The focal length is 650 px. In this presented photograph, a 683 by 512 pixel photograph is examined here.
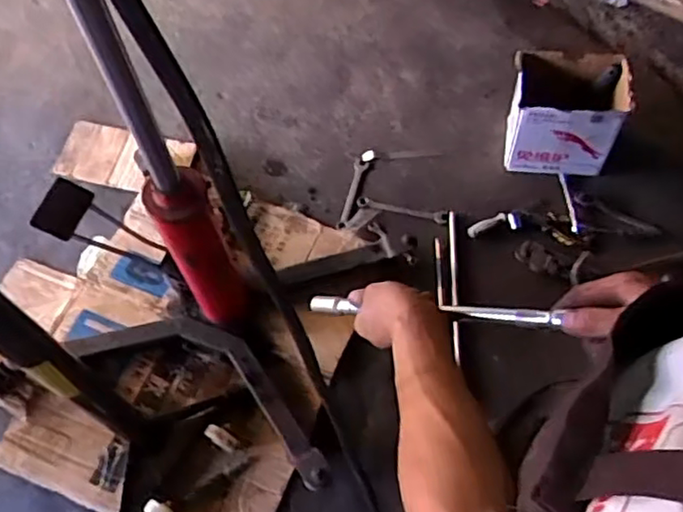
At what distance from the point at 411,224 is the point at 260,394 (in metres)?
0.583

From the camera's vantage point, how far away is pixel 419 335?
1.832 ft

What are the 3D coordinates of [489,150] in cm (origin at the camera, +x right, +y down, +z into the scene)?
(41.4, -29.5, 181.1)

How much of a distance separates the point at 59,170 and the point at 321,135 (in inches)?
30.71

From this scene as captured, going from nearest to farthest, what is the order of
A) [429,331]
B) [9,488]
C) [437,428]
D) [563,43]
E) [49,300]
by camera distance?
[437,428], [429,331], [9,488], [49,300], [563,43]

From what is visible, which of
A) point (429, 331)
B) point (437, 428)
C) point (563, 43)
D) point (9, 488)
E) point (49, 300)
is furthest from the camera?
point (563, 43)

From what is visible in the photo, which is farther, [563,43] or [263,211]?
[563,43]

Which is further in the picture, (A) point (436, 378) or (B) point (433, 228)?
(B) point (433, 228)

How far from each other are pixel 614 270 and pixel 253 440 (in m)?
0.953

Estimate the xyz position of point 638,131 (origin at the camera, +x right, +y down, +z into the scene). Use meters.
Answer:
(0.828, -0.347, 1.810)

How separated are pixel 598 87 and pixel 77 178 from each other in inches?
57.37

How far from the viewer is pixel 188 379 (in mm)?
1566

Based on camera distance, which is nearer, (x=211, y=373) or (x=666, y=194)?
(x=211, y=373)

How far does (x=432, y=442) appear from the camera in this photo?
1.505 feet

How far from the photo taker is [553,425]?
0.398 m

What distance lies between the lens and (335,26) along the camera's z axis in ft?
6.662

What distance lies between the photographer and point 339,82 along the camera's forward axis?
6.622 ft

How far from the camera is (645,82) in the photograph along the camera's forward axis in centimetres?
193.5

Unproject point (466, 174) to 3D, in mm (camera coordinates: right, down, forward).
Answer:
(345, -225, 1793)

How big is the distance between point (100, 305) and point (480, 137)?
1128mm

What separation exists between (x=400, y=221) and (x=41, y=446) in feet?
3.351

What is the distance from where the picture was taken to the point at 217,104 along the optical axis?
1900mm

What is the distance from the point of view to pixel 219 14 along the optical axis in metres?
2.164
